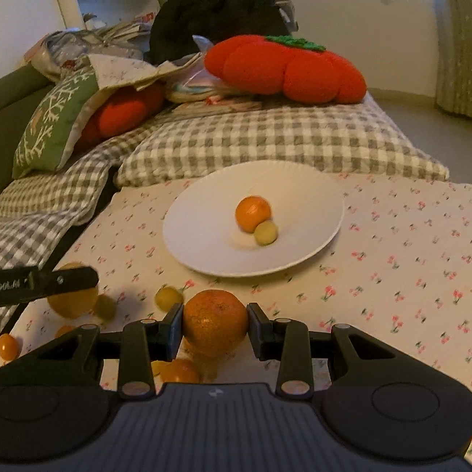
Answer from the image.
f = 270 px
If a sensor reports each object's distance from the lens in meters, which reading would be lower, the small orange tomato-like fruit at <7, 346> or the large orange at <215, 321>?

The large orange

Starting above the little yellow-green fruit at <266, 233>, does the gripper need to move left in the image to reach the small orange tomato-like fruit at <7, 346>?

Yes

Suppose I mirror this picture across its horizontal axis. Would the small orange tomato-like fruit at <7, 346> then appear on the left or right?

Left

